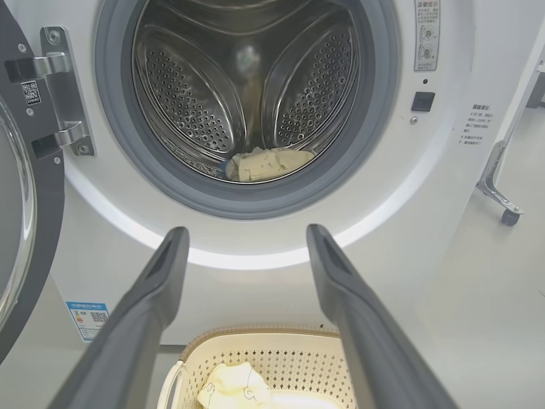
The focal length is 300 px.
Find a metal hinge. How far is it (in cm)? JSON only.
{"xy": [52, 67], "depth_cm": 32.3}
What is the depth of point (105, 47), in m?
0.34
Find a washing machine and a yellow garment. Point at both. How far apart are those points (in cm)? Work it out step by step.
Washing machine: pixel (65, 89), depth ~ 35.1 cm
Yellow garment: pixel (235, 389), depth ~ 48.4 cm
Difference across the image ~ 47.7 cm
Depth difference = 48.4 - 35.1 = 13.3 cm
Distance = sqrt(difference across the image**2 + depth difference**2) = sqrt(47.7**2 + 13.3**2) = 49.5 cm
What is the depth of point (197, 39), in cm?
62.4
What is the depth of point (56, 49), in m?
0.33
